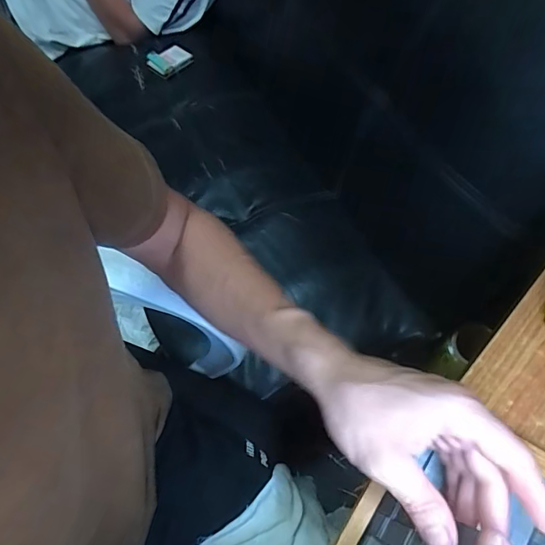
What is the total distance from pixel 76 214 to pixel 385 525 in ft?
0.962

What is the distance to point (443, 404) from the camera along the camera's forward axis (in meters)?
0.243

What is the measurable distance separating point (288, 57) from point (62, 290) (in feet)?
3.079

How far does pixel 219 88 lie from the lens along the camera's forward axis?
1.119 metres

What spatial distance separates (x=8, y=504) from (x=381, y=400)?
0.232m

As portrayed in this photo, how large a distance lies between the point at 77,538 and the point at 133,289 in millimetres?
269

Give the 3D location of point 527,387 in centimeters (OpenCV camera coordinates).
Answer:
(21.6, 9.9, 35.8)

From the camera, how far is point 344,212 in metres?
0.863

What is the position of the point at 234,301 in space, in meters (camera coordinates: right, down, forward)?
(-0.031, 0.025, 0.354)

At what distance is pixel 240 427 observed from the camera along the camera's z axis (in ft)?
2.061

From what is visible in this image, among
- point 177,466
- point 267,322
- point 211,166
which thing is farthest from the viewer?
point 211,166

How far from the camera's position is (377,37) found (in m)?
0.930

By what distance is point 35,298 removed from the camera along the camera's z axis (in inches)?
9.75

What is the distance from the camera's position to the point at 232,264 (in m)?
0.379

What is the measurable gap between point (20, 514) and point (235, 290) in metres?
0.211

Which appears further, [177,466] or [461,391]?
[177,466]

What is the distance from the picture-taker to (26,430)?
251mm

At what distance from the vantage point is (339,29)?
100.9 cm

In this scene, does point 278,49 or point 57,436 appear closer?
point 57,436

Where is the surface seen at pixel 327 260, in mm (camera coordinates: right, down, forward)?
(108, -20, 870)

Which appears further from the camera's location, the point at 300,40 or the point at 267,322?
the point at 300,40

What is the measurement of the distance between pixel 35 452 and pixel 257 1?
1163 millimetres

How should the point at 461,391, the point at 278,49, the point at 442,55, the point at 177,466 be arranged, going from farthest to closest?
the point at 278,49 > the point at 442,55 > the point at 177,466 > the point at 461,391
